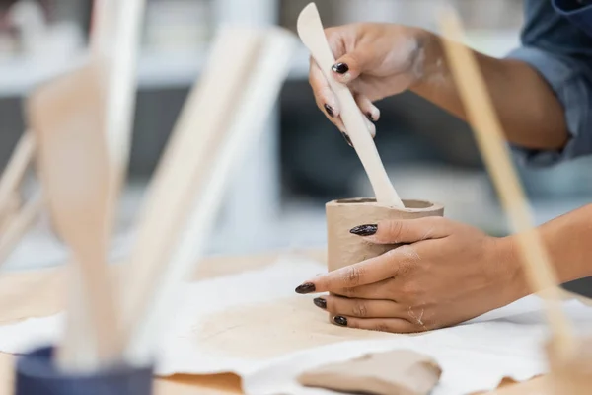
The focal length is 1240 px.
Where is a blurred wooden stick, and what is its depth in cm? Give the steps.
Pixel: (504, 177)
Opposite edges: (445, 11), (569, 355)
Apparent size = √((569 - 445)² + (355 - 11)²) = 366 px
Real size ≈ 19.5 cm
Depth = focal length · real size / apparent size = 1240 · 19.5 / 366 = 66.1 cm
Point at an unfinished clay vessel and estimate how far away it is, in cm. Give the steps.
Pixel: (364, 215)
Opposite edges: (327, 242), (440, 204)
Apparent size = √((440 - 327)² + (242 - 204)²) = 119 px
Real size ≈ 9.0 cm
Depth = focal length · real size / apparent size = 1240 · 9.0 / 119 = 93.8 cm
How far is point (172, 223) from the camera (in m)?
0.64
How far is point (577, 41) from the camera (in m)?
1.30
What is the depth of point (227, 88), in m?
0.65
